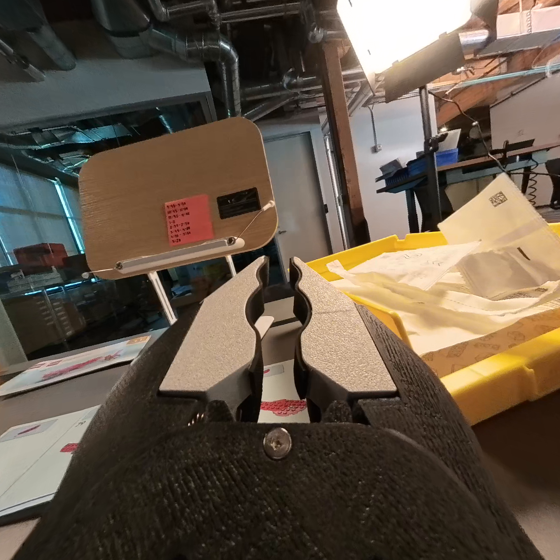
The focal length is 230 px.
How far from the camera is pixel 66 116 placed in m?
2.29

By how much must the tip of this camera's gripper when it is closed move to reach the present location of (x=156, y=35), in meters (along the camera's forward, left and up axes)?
(1.930, 1.092, 2.155)

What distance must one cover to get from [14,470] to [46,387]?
0.22 metres

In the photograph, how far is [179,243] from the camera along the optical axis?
39.4 cm

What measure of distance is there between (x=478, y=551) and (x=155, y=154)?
523 mm

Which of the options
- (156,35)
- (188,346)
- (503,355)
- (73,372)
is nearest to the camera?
(188,346)

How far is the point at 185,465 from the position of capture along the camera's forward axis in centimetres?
4.7

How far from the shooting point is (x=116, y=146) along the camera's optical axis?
3.77 metres

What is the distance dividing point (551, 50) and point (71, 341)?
8610 mm

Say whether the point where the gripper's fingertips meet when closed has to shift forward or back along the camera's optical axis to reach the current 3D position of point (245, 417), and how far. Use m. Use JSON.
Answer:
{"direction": "forward", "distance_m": 0.056}

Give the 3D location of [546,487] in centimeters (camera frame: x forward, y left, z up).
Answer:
(12.4, -14.1, -10.9)

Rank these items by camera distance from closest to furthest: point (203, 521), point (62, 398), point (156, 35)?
point (203, 521) < point (62, 398) < point (156, 35)

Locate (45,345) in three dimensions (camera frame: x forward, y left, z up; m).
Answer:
(2.910, 2.903, -0.815)

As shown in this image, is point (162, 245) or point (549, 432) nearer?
point (549, 432)

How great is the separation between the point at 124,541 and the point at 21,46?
11.938ft

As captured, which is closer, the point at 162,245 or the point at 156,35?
the point at 162,245

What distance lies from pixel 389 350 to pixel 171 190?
1.425 feet

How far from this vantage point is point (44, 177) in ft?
14.11

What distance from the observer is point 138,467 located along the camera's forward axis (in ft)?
0.15

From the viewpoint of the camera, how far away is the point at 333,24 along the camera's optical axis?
232.6 centimetres

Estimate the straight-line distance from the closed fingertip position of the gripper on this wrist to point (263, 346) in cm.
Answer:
23.8

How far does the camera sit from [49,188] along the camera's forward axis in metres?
4.37

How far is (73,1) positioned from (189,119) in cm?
153.1

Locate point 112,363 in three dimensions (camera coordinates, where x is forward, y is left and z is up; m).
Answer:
(0.411, 0.293, -0.147)

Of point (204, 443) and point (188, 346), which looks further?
point (188, 346)

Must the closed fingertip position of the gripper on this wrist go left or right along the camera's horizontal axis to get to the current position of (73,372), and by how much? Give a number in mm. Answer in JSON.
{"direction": "left", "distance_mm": 358}

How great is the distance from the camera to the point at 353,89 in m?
3.10
